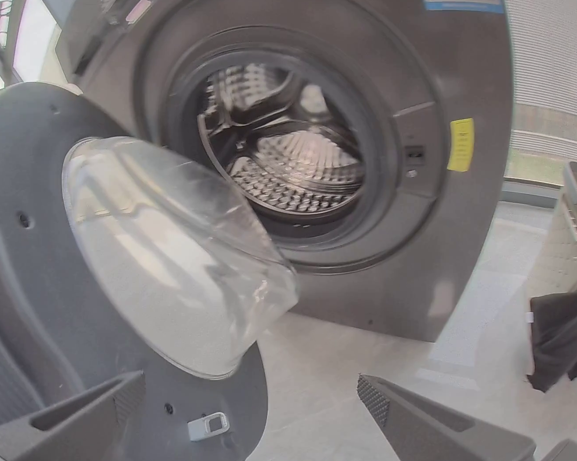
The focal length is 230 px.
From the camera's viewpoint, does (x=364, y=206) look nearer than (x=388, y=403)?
No

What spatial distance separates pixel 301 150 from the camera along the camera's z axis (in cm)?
58.9

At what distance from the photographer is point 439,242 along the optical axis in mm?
277

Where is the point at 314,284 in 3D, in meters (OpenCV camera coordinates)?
(0.055, 0.111, 0.471)

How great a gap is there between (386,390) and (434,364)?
20.25 inches

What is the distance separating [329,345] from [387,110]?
52.7 centimetres

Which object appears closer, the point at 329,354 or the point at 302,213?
the point at 302,213

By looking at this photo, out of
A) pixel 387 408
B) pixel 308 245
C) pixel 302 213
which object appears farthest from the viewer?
pixel 302 213

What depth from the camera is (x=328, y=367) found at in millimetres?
499

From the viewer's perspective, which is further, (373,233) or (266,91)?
(266,91)

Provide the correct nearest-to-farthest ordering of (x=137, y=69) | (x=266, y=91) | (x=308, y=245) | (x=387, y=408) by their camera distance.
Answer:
1. (x=387, y=408)
2. (x=137, y=69)
3. (x=308, y=245)
4. (x=266, y=91)

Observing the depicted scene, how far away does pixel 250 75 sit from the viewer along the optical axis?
1.659ft

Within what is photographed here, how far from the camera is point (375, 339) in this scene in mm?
521

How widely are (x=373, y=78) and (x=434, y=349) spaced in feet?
1.821

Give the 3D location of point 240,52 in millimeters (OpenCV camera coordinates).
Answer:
(-41, -185, 203)

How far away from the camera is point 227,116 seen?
59.7 cm

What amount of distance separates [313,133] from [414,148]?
0.368 meters

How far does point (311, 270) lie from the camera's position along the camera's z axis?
1.448 feet

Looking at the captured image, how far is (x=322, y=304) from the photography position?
518 millimetres

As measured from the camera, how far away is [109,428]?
4.5 cm

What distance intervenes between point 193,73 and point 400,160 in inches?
9.94

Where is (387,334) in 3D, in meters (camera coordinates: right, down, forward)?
(0.254, 0.249, 0.520)

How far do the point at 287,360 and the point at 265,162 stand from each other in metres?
0.547
